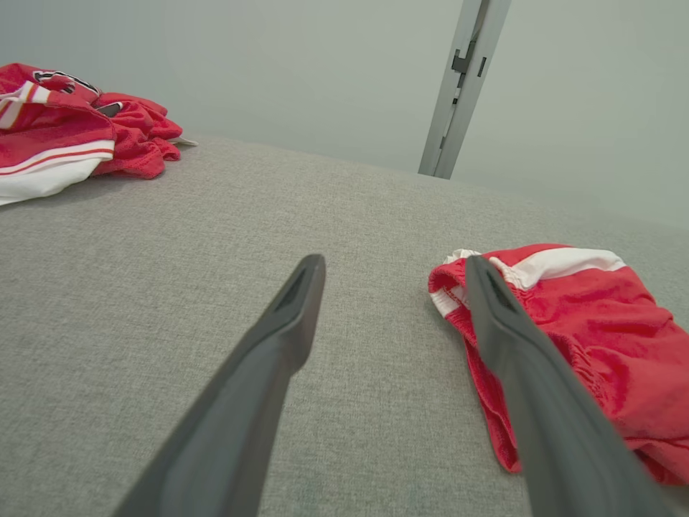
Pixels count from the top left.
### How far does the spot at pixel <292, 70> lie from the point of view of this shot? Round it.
65 cm

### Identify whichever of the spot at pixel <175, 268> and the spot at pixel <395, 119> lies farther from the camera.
the spot at pixel <395, 119>

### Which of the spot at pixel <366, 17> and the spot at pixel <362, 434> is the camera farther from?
the spot at pixel <366, 17>

